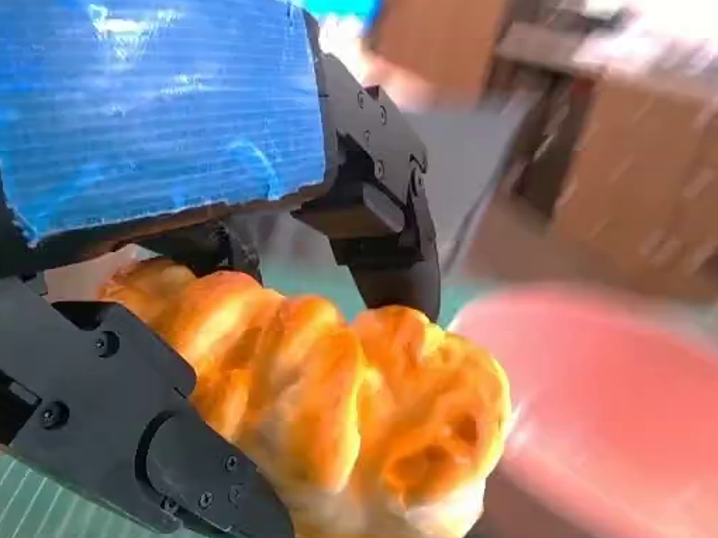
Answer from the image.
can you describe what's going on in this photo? a black robotic gripper is up close with a golden-brown, bread-like item between its fingers. below it there's a ridged green surface and a blurry rounded object off to the right. the background is smeared with motion blur, with what look like wooden cabinets or boxes.
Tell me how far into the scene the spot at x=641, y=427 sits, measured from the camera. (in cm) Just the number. 35
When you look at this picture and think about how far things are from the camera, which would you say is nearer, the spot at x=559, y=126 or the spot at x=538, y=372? spot at x=538, y=372
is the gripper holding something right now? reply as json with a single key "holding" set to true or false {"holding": true}
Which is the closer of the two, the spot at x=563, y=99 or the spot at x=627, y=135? spot at x=627, y=135
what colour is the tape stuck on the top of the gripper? blue
